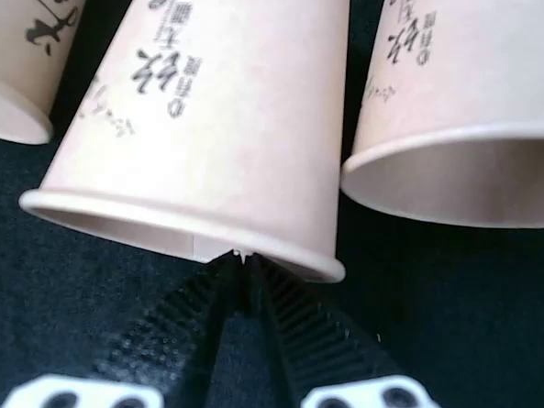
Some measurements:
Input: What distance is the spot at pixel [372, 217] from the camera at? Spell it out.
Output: Fourteen centimetres
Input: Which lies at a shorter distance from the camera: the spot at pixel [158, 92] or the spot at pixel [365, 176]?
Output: The spot at pixel [158, 92]
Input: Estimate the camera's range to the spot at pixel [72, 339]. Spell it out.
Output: Fourteen centimetres
